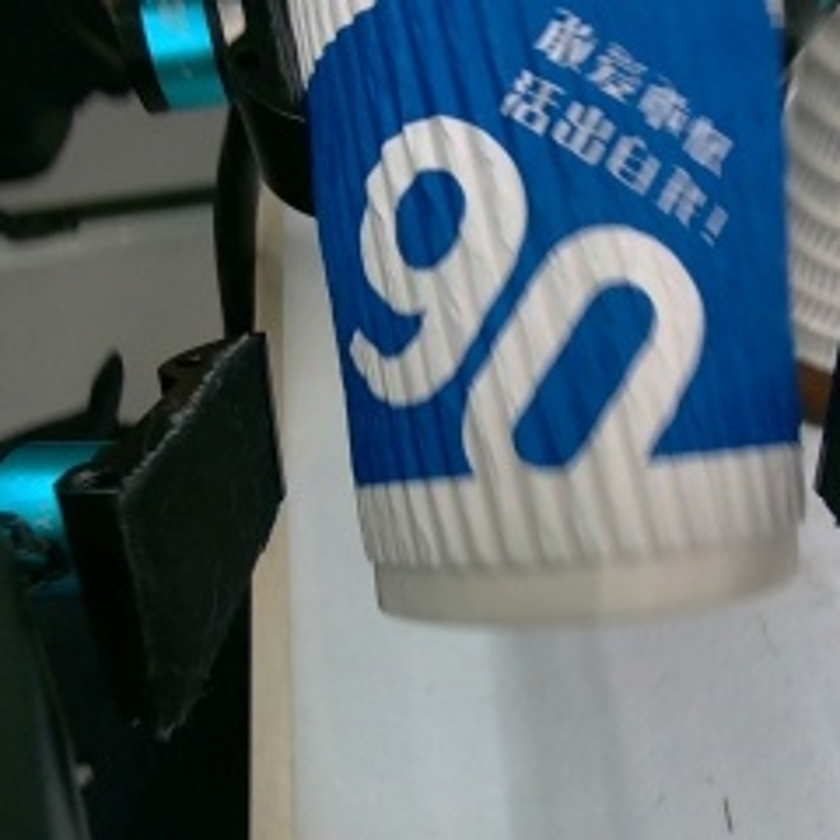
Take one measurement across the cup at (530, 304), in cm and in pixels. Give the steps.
Actual span ~ 6.1 cm
Endpoints: (332, 315), (787, 291)
Apparent span = sqrt((787 - 332)**2 + (315 - 291)**2) = 456 px
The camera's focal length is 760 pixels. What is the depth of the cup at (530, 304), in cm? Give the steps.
Distance from the camera = focal length * actual span / apparent span = 760 * 6.1 / 456 = 10.2 cm
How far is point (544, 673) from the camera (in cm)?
22.1
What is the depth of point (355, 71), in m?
0.100
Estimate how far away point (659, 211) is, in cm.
9.4
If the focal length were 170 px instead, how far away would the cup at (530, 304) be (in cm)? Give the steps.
Distance from the camera = focal length * actual span / apparent span = 170 * 6.1 / 456 = 2.3 cm
